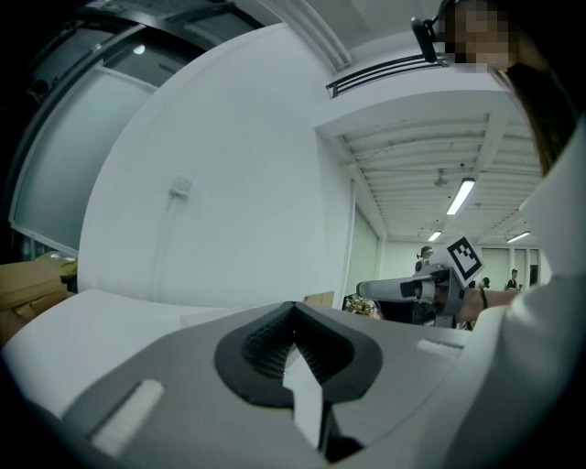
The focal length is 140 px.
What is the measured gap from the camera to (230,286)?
2.271 feet

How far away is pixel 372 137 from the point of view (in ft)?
4.868

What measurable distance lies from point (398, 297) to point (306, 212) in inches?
42.09

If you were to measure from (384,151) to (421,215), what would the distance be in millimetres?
2562

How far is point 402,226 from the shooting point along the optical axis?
3.883 metres

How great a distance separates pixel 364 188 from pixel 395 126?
1263mm

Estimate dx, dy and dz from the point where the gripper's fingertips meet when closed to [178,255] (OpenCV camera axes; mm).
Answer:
(-525, 37, 395)

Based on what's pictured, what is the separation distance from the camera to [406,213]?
120.53 inches

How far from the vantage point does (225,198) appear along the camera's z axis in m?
0.667

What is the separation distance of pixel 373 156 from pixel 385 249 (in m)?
4.388

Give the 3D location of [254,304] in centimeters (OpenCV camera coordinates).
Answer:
(-25.4, 44.2, 80.1)

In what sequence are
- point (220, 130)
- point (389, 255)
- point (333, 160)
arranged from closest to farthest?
point (220, 130) < point (333, 160) < point (389, 255)

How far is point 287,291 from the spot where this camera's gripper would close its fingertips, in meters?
1.002

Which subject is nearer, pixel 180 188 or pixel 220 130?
pixel 180 188

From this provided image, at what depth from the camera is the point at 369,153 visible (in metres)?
1.747

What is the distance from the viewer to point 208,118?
1.751 ft

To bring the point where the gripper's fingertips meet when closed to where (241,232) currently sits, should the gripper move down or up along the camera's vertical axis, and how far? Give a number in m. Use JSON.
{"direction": "up", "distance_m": 0.069}

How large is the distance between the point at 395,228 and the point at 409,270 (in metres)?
1.683

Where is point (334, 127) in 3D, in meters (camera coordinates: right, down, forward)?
(0.446, -1.182, 1.261)

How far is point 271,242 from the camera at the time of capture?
2.960 feet

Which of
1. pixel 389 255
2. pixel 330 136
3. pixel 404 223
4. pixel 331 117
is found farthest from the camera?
pixel 389 255

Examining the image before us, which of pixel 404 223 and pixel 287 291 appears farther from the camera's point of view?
pixel 404 223

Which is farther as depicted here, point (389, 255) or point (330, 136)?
point (389, 255)

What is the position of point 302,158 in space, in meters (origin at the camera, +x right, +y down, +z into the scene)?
(0.075, -0.686, 1.132)

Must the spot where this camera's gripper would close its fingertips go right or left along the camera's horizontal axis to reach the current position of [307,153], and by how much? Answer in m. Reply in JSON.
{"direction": "right", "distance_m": 0.115}

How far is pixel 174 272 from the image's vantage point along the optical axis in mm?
490

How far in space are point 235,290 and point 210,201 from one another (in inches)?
19.79
